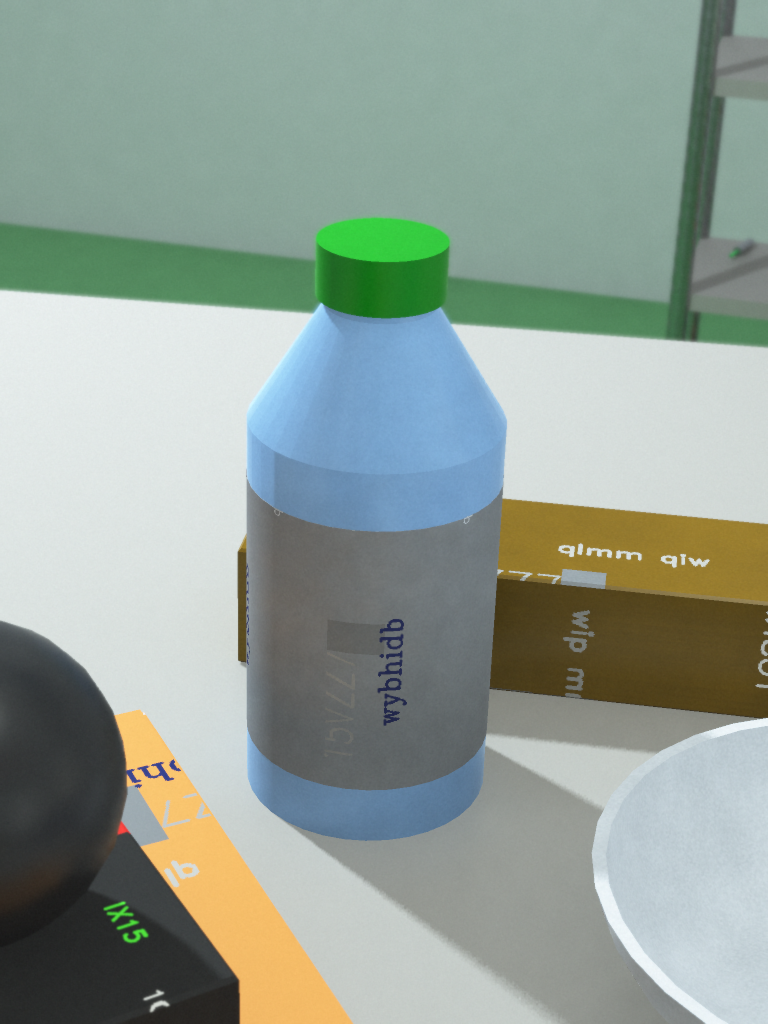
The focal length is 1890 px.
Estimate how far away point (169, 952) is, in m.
0.33
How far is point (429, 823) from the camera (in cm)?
46.3
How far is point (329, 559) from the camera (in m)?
0.43
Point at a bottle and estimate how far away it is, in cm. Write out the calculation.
Position in the image: (372, 548)
Edges: (369, 840), (380, 218)
Size in the image = √((380 - 369)² + (840 - 218)²) = 622 px
True size ≈ 14.9 cm
Depth = focal length · true size / size in the image = 1890 · 14.9 / 622 = 45.3 cm
